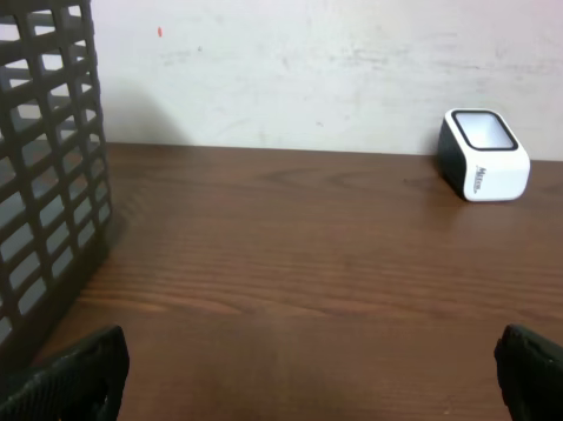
What is the lateral distance, with direction, from the gripper tips to the basket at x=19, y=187 (inches)?
=> Roughly 7 inches to the left for the basket.
How far ahead of your fingertips is the basket, counting only the way the gripper faces (inches)?
=> Looks like 6 inches.
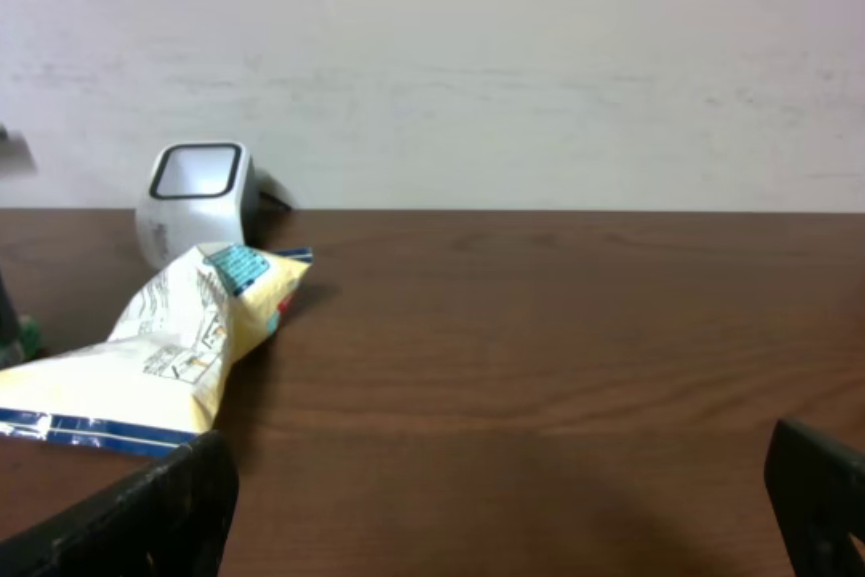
What is the lateral distance, with direction, from the gripper tips to the white printed packet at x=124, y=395 (inches)?
=> Roughly 8 inches to the left for the white printed packet.
How far ahead of your fingertips is the white printed packet, counting only the way the gripper faces (inches)?
=> Looks like 6 inches.
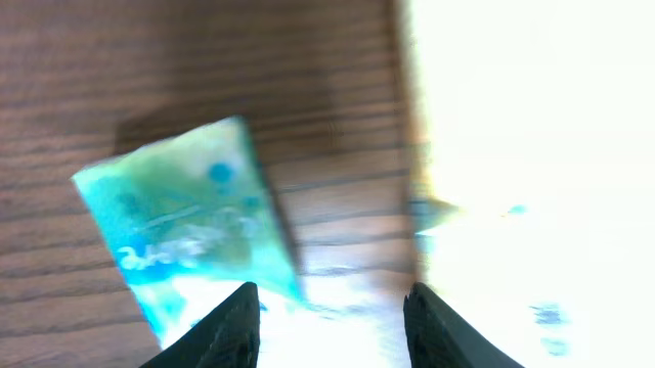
What is the lateral distance, with direction, from the gripper tips to the green packet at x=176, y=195 (inches)?
=> Roughly 2 inches to the left for the green packet.
